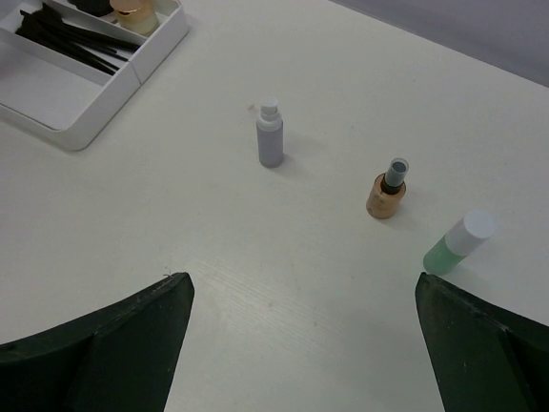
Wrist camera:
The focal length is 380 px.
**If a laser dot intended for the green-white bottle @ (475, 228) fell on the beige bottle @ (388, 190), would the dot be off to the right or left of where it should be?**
left

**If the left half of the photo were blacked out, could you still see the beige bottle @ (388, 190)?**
yes

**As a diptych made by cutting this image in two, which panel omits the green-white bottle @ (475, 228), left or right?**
left

